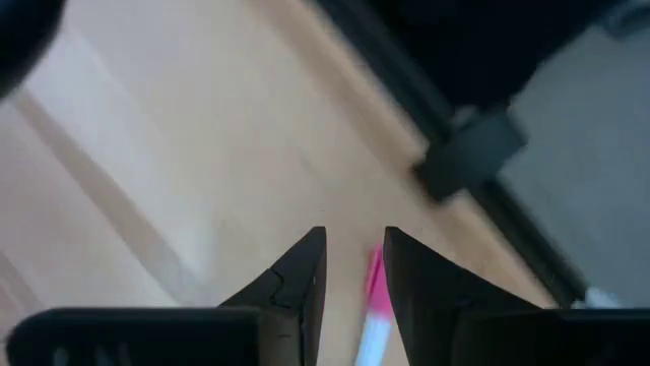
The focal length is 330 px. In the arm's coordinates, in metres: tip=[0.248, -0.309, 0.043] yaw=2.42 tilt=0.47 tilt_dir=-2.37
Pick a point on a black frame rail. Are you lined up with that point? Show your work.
Black frame rail: at (447, 121)
Going straight down, the gripper lands at: (343, 238)
Error right in the picture ≈ 0.057 m
Error up in the picture ≈ 0.062 m
Picture right, in the arm's axes = (cos(yaw), sin(yaw)) = (cos(2.42), sin(2.42)) = (-0.751, 0.661)
Picture up, in the arm's axes = (-sin(yaw), cos(yaw)) = (-0.661, -0.751)
Move = error right × picture right + error up × picture up = 0.057 × (-0.751, 0.661) + 0.062 × (-0.661, -0.751) = (-0.084, -0.009) m
Goal = tip + move = (0.248, -0.309) + (-0.084, -0.009) = (0.164, -0.318) m
Distance to move = √((-0.084)² + (-0.009)²) = 0.084 m
Lined up (within 0.02 m)? 0.084 ≥ 0.02, so no
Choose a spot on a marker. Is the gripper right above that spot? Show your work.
Marker: at (372, 311)
Going straight down, the gripper lands at: (343, 238)
Error right in the picture ≈ 0.015 m
Error up in the picture ≈ -0.036 m
Picture right, in the arm's axes = (cos(yaw), sin(yaw)) = (cos(2.42), sin(2.42)) = (-0.751, 0.661)
Picture up, in the arm's axes = (-sin(yaw), cos(yaw)) = (-0.661, -0.751)
Move = error right × picture right + error up × picture up = 0.015 × (-0.751, 0.661) + (-0.036) × (-0.661, -0.751) = (0.013, 0.037) m
Goal = tip + move = (0.248, -0.309) + (0.013, 0.037) = (0.261, -0.272) m
Distance to move = √(0.013² + 0.037²) = 0.039 m
Lined up (within 0.02 m)? 0.039 ≥ 0.02, so no
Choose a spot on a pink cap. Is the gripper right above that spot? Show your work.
Pink cap: at (375, 277)
Going straight down, the gripper lands at: (343, 238)
Error right in the picture ≈ 0.016 m
Error up in the picture ≈ -0.019 m
Picture right, in the arm's axes = (cos(yaw), sin(yaw)) = (cos(2.42), sin(2.42)) = (-0.751, 0.661)
Picture up, in the arm's axes = (-sin(yaw), cos(yaw)) = (-0.661, -0.751)
Move = error right × picture right + error up × picture up = 0.016 × (-0.751, 0.661) + (-0.019) × (-0.661, -0.751) = (0.001, 0.025) m
Goal = tip + move = (0.248, -0.309) + (0.001, 0.025) = (0.249, -0.284) m
Distance to move = √(0.001² + 0.025²) = 0.025 m
Lined up (within 0.02 m)? 0.025 ≥ 0.02, so no
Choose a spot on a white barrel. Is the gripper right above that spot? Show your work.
White barrel: at (370, 344)
Going straight down, the gripper lands at: (343, 238)
Error right in the picture ≈ 0.013 m
Error up in the picture ≈ -0.051 m
Picture right, in the arm's axes = (cos(yaw), sin(yaw)) = (cos(2.42), sin(2.42)) = (-0.751, 0.661)
Picture up, in the arm's axes = (-sin(yaw), cos(yaw)) = (-0.661, -0.751)
Move = error right × picture right + error up × picture up = 0.013 × (-0.751, 0.661) + (-0.051) × (-0.661, -0.751) = (0.024, 0.047) m
Goal = tip + move = (0.248, -0.309) + (0.024, 0.047) = (0.272, -0.262) m
Distance to move = √(0.024² + 0.047²) = 0.053 m
Lined up (within 0.02 m)? 0.053 ≥ 0.02, so no
